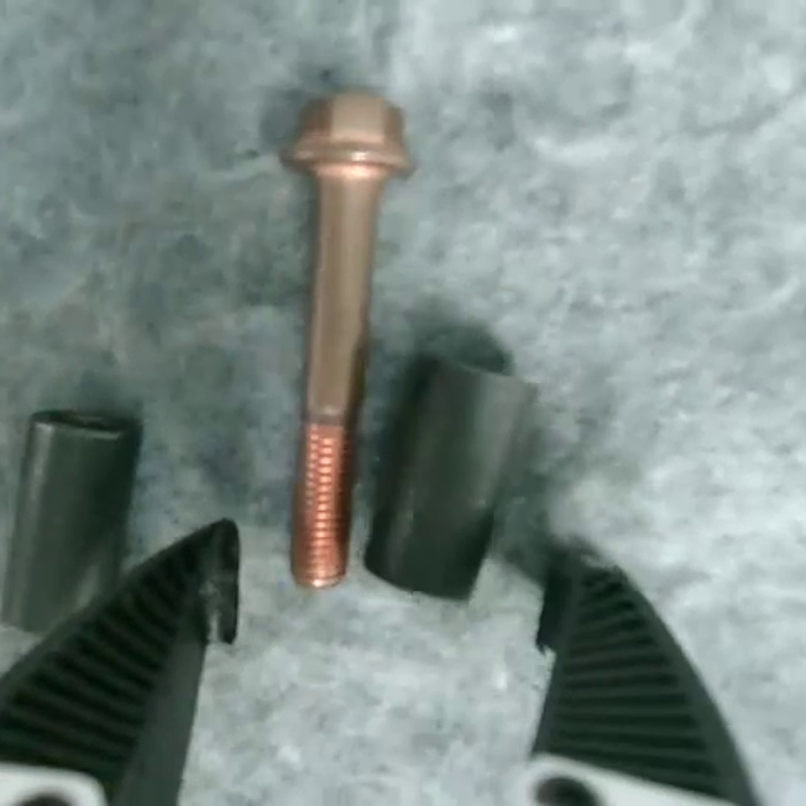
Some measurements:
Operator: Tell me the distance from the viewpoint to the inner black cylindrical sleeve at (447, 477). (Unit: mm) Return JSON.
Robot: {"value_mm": 110}
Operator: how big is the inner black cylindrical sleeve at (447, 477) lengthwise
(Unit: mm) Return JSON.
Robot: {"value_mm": 34}
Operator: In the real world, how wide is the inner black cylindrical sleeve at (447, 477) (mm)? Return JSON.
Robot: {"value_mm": 18}
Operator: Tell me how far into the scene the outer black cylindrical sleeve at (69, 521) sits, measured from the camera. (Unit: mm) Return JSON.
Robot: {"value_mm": 118}
